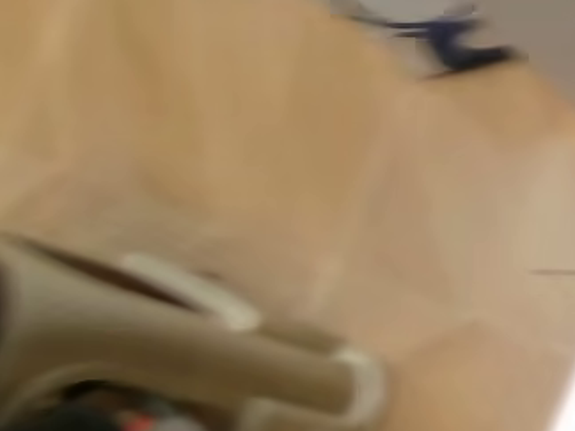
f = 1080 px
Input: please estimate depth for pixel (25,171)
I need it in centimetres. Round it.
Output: 149
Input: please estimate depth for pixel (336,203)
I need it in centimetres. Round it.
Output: 111
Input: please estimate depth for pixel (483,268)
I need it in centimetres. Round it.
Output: 95
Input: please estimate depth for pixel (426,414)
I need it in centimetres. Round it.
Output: 93
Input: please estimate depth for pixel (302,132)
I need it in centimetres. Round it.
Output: 119
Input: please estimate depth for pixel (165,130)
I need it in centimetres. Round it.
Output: 133
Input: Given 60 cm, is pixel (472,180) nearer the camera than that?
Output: no
